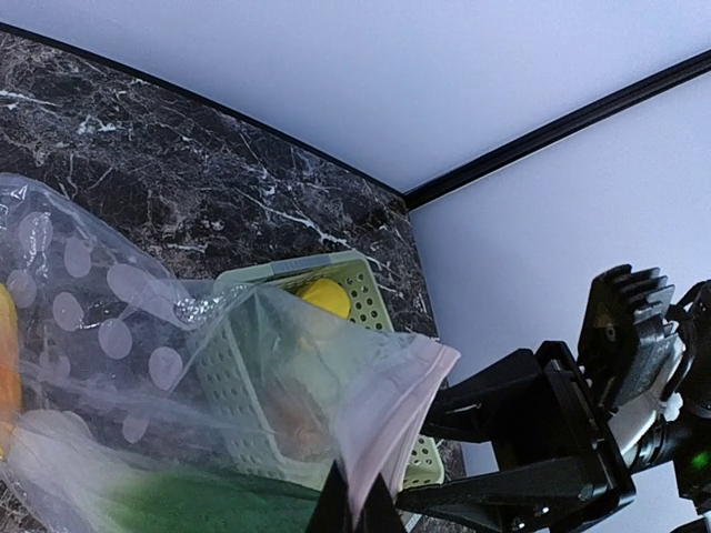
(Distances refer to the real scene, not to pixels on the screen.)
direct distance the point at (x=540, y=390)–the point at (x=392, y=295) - 0.445 meters
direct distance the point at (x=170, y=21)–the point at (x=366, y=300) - 0.393 meters
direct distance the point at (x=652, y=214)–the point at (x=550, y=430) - 0.612 meters
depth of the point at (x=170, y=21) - 0.331 meters
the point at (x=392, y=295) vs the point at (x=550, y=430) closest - the point at (x=550, y=430)
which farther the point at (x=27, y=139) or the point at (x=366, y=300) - the point at (x=366, y=300)
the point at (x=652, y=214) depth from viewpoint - 0.524 meters
